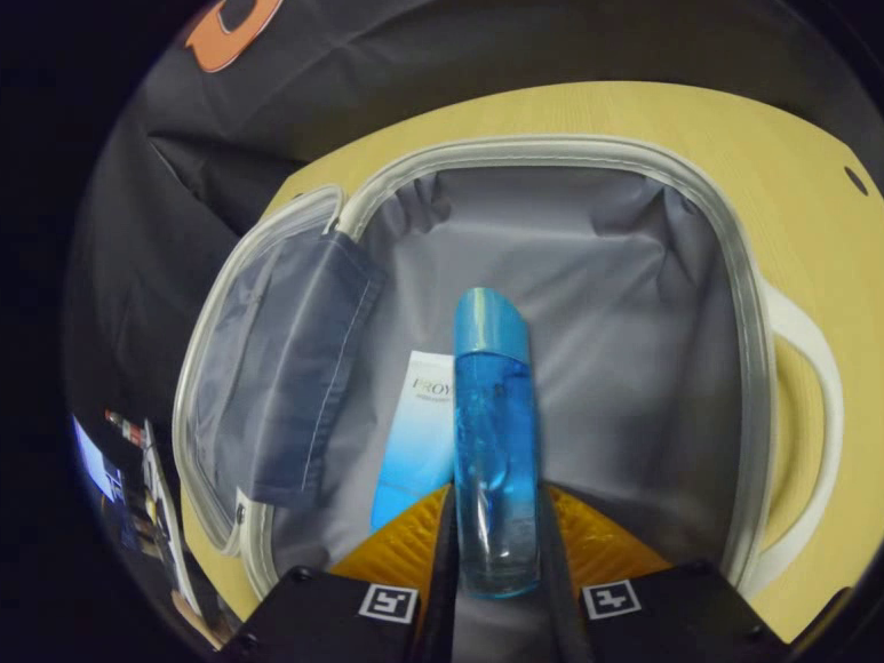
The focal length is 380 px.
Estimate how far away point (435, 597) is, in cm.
8.0
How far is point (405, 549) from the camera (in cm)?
10.6
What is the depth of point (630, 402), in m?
0.180
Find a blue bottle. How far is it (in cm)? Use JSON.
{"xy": [493, 425], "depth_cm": 15.9}
